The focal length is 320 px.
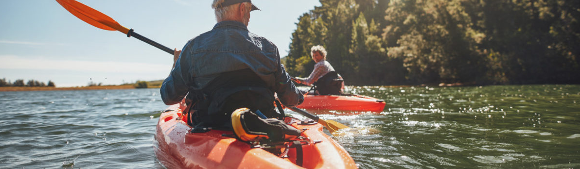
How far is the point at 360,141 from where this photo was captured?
4.18m

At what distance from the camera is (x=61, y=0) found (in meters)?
4.55

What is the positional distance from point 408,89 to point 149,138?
19402 mm

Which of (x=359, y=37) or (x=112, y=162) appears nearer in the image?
(x=112, y=162)

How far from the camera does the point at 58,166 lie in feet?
10.9

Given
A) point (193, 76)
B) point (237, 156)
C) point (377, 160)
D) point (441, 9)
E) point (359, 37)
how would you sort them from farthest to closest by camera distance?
point (359, 37) → point (441, 9) → point (377, 160) → point (193, 76) → point (237, 156)

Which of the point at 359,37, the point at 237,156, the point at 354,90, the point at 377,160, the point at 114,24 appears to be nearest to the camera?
the point at 237,156

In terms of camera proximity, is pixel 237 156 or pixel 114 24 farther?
pixel 114 24

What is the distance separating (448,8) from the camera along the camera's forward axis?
25916mm

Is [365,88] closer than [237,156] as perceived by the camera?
No

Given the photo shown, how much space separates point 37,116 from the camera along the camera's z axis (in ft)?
27.2

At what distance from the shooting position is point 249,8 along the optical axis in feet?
8.52

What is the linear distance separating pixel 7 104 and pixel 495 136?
61.7 feet

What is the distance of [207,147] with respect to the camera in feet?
7.06

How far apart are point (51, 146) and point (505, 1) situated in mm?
32460

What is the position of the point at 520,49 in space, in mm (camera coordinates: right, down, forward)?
(18299, -2791, 25420)

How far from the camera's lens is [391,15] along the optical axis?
109 feet

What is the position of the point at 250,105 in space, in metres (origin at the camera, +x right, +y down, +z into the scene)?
(-0.29, 0.16, 2.35)

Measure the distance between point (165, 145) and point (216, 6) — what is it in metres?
1.30

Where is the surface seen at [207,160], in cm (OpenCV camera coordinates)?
(-53, 48, 205)

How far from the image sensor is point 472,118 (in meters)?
5.95

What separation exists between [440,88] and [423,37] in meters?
7.52

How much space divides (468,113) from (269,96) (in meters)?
5.85
